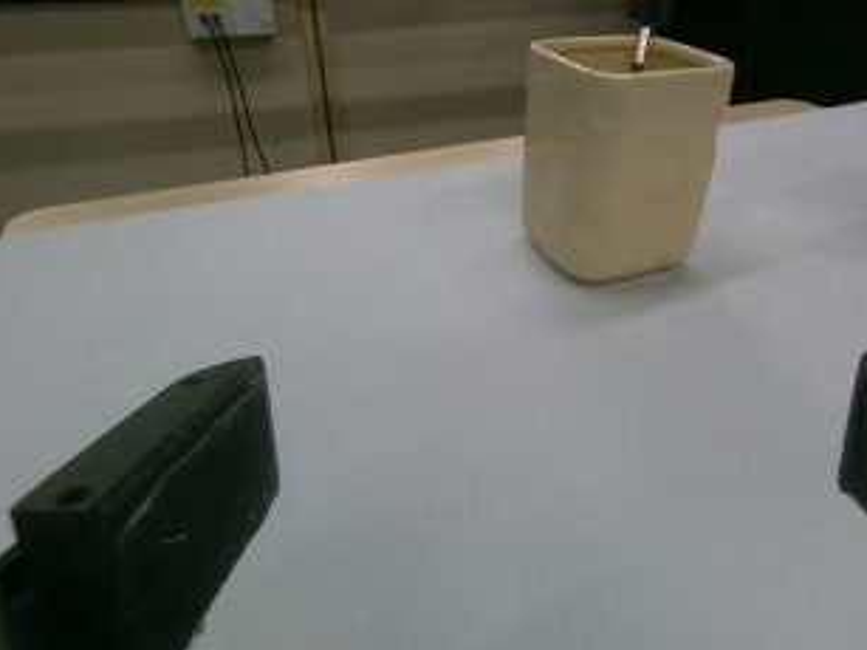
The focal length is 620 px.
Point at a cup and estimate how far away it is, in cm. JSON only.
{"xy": [622, 122], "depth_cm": 27.3}
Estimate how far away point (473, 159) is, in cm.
53.2
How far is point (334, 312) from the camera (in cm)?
30.5
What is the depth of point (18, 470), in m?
0.22
